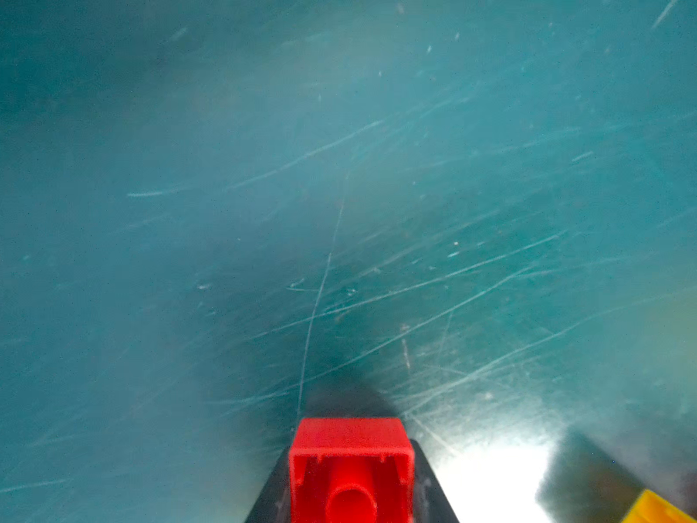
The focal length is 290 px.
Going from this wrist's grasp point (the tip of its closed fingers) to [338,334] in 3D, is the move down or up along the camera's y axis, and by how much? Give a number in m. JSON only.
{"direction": "up", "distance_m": 0.035}

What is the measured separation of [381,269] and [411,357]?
1.14 inches

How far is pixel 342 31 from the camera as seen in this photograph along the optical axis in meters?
0.103

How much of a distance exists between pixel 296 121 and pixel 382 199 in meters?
0.038

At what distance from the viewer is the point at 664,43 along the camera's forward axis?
10.2 centimetres

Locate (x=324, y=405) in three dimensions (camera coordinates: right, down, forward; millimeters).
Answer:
(-8, 45, 94)

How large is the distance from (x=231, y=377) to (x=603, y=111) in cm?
14.8

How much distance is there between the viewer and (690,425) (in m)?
0.094

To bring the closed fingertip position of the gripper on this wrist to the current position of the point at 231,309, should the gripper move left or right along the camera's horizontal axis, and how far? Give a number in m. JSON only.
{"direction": "left", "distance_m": 0.038}

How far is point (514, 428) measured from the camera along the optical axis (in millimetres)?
94

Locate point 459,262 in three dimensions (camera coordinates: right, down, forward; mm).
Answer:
(37, 1, 98)

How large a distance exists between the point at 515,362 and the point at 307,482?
0.243ft

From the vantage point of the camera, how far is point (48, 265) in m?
0.098

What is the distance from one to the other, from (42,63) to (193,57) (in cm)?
5.0

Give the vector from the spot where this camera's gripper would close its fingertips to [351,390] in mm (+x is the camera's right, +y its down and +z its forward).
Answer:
(2, -18, 5)

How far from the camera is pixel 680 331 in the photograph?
96 mm

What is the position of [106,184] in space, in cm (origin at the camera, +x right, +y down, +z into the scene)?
(-8.1, -2.4, 10.0)

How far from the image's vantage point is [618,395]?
0.095m

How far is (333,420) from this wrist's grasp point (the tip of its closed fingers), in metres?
0.011

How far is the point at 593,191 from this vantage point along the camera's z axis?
9.9 centimetres

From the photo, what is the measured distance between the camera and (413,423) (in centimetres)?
9.4

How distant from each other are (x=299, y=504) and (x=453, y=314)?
2.70 inches
